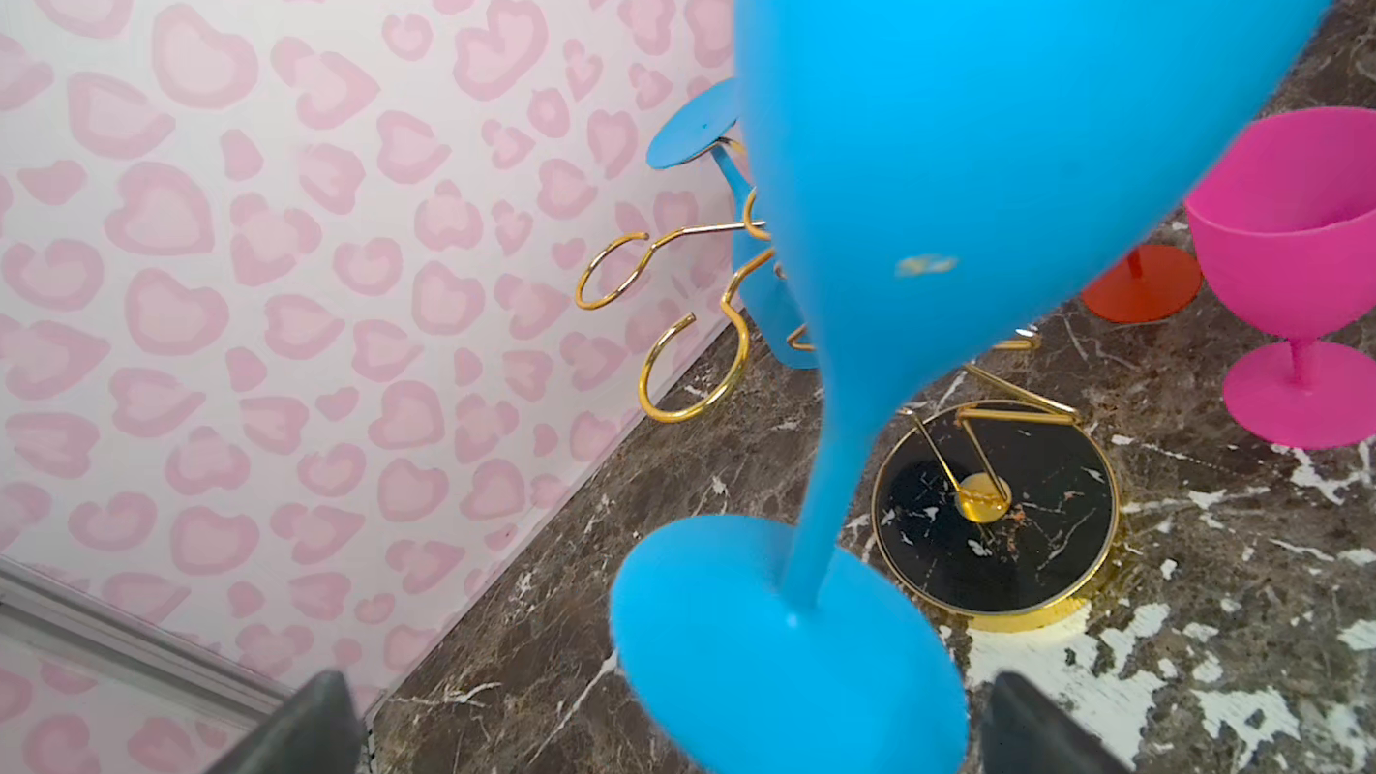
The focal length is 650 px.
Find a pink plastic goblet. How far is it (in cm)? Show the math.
Location: (1308, 202)
Opposite edges: (1274, 442), (1315, 109)
Size in the image = √((1315 - 1274)² + (442 - 109)²) = 336 px
Actual size ≈ 18.6 cm
Depth = focal length · actual size / size in the image = 650 · 18.6 / 336 = 36.0 cm
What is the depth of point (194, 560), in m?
0.614
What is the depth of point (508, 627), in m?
0.668
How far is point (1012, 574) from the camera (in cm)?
40.9
